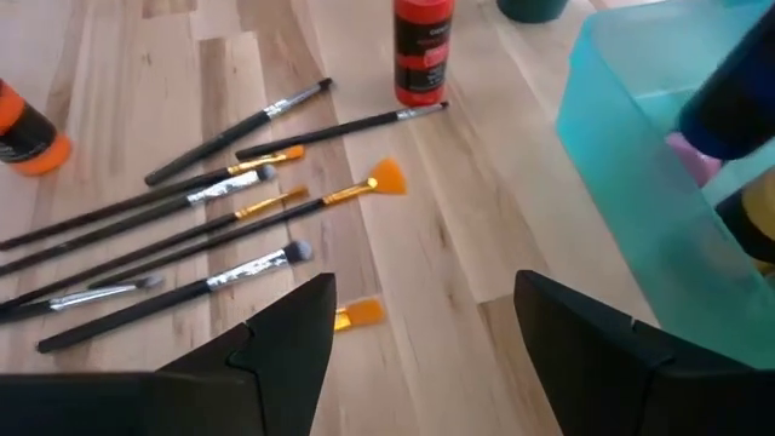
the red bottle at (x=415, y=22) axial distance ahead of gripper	5.3 in
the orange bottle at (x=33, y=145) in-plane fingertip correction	8.7 in left and 0.6 in up
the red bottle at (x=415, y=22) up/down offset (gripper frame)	3.2 in up
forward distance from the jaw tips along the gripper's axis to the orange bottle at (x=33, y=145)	5.1 in
